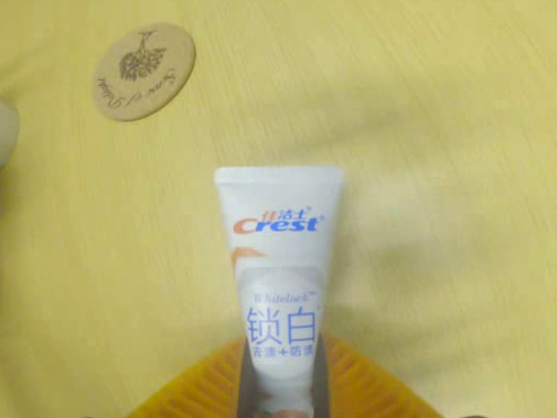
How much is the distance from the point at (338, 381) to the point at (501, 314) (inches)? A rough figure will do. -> Roughly 5 in.
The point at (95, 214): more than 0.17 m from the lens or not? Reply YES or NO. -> YES
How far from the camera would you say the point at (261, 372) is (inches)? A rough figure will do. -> Roughly 5 in.
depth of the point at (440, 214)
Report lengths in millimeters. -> Estimated at 187 mm.
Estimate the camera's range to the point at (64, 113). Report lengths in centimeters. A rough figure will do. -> Maybe 25 cm.
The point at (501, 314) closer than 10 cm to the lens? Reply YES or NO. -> NO
